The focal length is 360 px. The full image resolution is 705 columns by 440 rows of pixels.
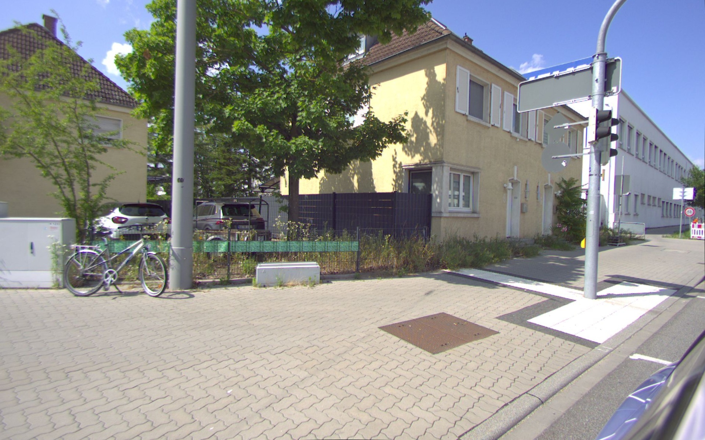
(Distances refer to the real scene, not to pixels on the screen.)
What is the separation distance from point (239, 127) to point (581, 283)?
7659 millimetres

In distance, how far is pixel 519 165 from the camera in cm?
1375

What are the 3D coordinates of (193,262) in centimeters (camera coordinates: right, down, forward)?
(-316, 93, 745)

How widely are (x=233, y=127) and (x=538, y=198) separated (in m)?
12.8

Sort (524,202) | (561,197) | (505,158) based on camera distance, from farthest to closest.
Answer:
(561,197) > (524,202) > (505,158)

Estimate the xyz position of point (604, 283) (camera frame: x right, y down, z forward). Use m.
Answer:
(5.29, 1.36, 7.52)

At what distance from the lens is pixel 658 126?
35732mm

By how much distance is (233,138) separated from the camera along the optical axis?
9.16m

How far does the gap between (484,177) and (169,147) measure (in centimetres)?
4475

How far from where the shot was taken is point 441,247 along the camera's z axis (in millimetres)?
10363

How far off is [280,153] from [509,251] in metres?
7.33

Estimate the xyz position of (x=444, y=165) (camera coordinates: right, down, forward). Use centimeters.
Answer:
(278, -140, 1048)

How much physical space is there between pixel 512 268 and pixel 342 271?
439 cm

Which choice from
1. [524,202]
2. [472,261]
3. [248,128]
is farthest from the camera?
[524,202]

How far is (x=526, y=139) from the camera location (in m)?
14.1

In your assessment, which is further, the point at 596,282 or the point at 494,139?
the point at 494,139

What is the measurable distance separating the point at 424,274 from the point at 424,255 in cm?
62

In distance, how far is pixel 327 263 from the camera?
754 cm

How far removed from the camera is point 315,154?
836cm

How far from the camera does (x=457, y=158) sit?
10.9 metres

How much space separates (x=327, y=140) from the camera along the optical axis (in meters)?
7.84

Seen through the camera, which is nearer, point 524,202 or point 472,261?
point 472,261

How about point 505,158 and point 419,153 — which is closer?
point 419,153
